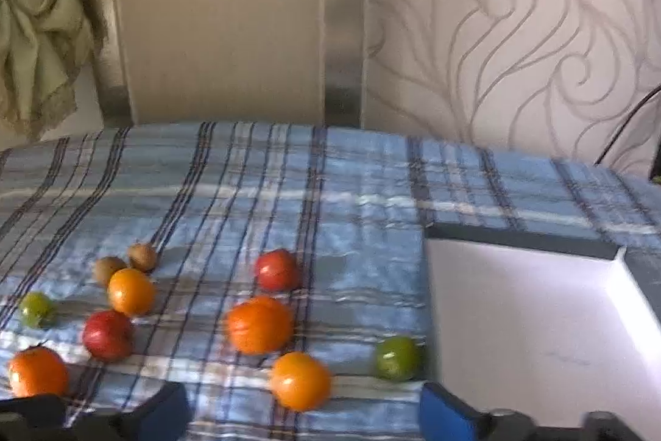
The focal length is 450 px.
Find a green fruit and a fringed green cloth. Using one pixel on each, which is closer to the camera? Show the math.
Green fruit: at (396, 358), depth ~ 25.0 cm
Fringed green cloth: at (4, 8), depth ~ 40.2 cm
Comparison: 25.0 < 40.2
Closer to the camera: green fruit
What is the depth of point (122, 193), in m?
0.444
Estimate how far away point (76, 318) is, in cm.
30.2
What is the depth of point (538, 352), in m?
0.264
